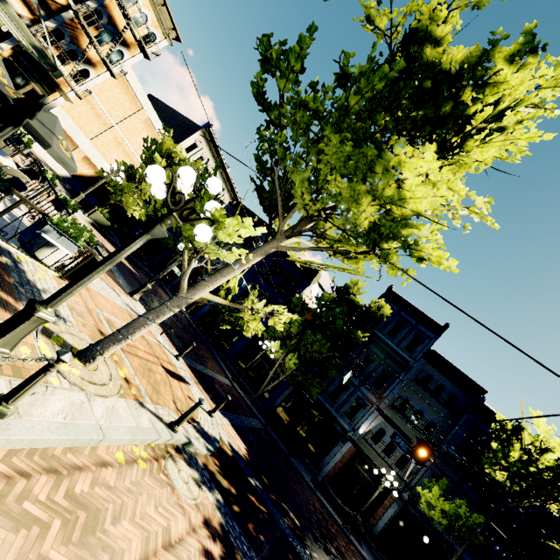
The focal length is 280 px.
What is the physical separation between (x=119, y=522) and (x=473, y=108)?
7.76 metres

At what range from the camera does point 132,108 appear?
22.4 metres

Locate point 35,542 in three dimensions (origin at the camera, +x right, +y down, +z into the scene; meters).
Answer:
(-2.26, 2.42, 2.58)

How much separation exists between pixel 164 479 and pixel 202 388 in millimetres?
6569

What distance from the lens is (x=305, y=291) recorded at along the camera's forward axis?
25.5m

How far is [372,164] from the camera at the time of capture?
4.29 metres

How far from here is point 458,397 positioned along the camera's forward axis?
64.1ft

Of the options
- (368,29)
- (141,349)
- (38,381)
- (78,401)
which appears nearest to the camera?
(38,381)

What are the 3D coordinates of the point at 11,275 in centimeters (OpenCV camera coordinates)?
(-507, -9, 529)

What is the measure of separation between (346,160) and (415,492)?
2109cm

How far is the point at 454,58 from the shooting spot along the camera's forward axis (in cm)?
454

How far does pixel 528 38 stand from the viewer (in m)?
4.05

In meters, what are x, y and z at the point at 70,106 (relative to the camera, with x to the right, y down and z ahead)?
(-14.85, -12.31, 19.84)

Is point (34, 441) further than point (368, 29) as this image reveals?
No

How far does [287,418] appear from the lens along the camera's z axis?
2056 cm

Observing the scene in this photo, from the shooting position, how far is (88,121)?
69.0 feet

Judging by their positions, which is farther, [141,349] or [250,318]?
[141,349]

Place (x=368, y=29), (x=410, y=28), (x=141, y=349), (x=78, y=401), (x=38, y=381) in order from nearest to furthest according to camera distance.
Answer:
1. (x=38, y=381)
2. (x=78, y=401)
3. (x=410, y=28)
4. (x=368, y=29)
5. (x=141, y=349)

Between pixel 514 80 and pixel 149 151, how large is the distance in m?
19.4

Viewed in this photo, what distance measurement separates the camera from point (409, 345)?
856 inches

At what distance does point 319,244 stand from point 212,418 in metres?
6.85

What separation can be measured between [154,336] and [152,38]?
805 inches
